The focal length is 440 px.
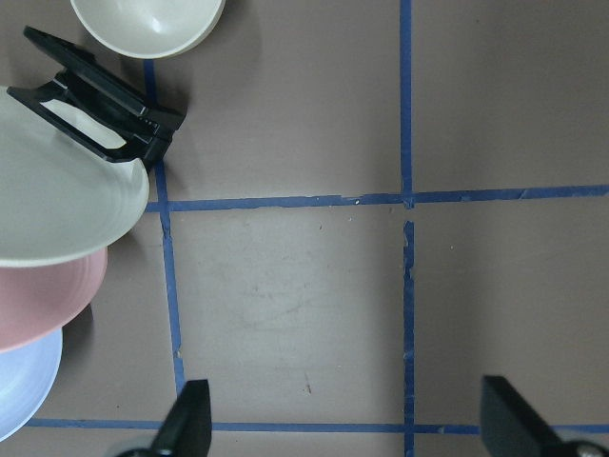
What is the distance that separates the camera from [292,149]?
42.0 centimetres

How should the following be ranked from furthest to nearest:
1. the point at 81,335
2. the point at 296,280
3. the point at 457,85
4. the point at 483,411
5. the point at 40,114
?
the point at 81,335 → the point at 296,280 → the point at 457,85 → the point at 40,114 → the point at 483,411

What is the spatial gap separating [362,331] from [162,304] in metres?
0.209

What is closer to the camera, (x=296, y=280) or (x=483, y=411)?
(x=483, y=411)

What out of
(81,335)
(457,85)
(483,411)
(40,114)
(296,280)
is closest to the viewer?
(483,411)

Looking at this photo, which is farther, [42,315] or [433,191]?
[433,191]

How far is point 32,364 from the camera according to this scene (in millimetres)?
444

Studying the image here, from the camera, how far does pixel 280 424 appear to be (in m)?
0.472

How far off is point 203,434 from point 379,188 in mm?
317

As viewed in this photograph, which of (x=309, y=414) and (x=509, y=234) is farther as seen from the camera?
(x=309, y=414)

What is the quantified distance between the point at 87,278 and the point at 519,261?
1.309ft

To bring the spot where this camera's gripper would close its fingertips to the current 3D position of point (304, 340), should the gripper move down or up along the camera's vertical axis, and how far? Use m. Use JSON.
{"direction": "down", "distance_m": 0.056}

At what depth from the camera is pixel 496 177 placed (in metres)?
0.408

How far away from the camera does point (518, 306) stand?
428mm

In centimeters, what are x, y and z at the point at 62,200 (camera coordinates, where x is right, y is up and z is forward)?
(-20.4, 2.5, 36.8)

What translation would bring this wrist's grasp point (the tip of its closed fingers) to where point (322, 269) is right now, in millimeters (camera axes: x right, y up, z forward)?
(3, 18, 278)

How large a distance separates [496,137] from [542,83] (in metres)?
0.060

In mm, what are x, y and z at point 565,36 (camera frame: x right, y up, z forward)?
(225, 168, 382)

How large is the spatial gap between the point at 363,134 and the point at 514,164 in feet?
0.459

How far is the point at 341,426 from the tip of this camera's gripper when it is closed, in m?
0.341

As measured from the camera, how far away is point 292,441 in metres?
0.474

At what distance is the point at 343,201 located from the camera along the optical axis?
0.425m

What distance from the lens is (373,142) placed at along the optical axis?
412mm

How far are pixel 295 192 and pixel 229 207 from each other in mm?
67

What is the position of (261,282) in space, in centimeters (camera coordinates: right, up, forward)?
(-4.6, -5.3, 44.6)

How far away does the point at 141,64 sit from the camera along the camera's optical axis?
0.418m

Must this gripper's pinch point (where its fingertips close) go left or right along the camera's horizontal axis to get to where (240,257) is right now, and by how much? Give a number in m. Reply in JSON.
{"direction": "left", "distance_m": 0.080}
